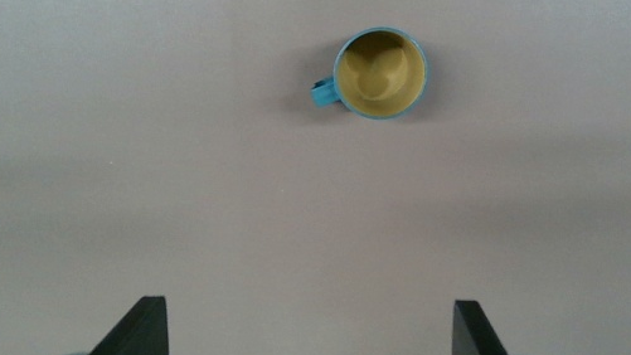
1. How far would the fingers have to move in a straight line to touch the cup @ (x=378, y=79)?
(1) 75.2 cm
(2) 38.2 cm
(2) 38.2 cm
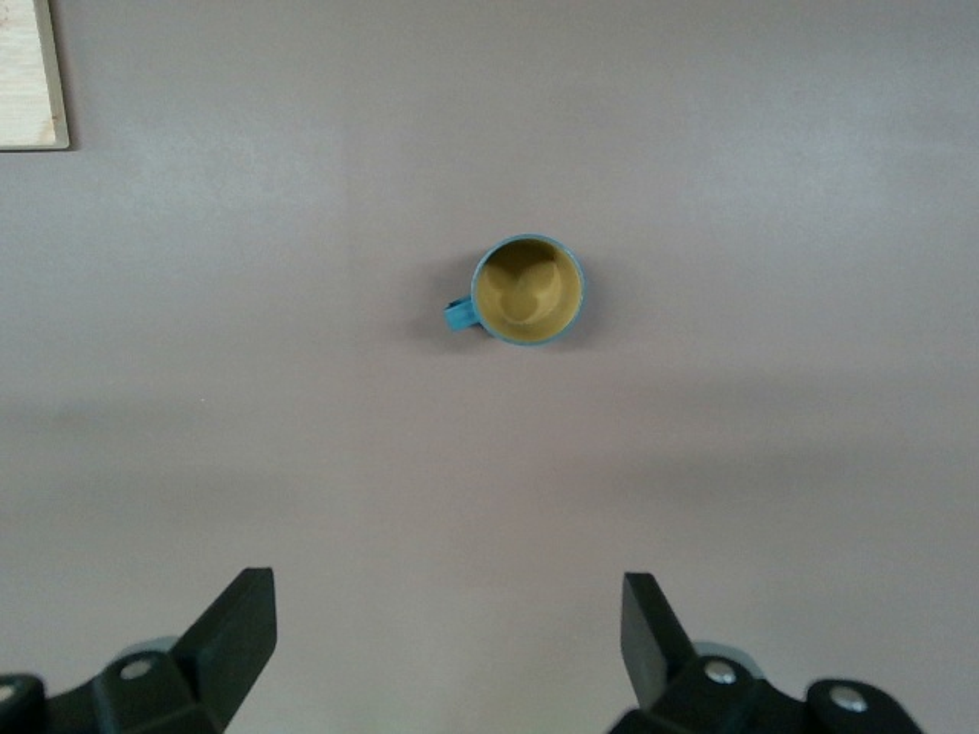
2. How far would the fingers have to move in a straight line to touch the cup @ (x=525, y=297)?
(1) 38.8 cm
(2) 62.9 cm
(1) 38.8 cm
